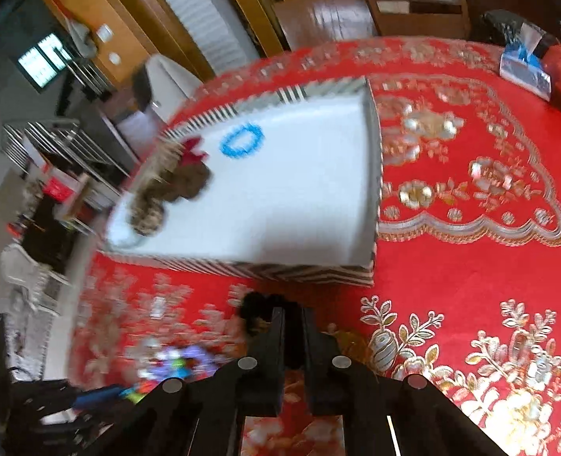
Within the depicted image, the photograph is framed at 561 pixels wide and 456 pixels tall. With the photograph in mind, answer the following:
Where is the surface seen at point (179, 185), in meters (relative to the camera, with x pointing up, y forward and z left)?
(0.053, 0.272, 0.121)

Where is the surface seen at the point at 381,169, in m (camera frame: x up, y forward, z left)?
(0.041, 0.152, -0.068)

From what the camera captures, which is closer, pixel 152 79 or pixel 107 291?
pixel 107 291

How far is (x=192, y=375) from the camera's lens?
0.151 m

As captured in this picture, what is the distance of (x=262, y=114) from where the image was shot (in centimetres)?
30.2

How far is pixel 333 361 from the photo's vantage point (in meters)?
0.074

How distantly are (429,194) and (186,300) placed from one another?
0.751 feet

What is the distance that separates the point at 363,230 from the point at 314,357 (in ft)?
0.369

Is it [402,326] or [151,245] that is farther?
[151,245]

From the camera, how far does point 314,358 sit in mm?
78

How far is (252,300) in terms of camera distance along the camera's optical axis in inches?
6.90

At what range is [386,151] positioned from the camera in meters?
0.208

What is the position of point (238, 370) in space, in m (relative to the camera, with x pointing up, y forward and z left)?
(-0.047, 0.070, 0.014)

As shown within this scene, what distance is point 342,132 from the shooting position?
238 millimetres

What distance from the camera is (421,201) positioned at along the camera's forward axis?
0.169m

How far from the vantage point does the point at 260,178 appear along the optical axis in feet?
0.805

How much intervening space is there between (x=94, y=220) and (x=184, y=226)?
3068mm

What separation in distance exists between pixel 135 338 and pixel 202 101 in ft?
1.641

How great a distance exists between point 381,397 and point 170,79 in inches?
39.01

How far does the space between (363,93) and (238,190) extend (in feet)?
0.595

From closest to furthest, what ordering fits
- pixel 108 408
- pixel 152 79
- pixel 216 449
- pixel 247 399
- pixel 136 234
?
pixel 216 449
pixel 247 399
pixel 108 408
pixel 136 234
pixel 152 79

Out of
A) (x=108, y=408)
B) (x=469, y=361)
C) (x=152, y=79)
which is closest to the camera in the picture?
(x=469, y=361)
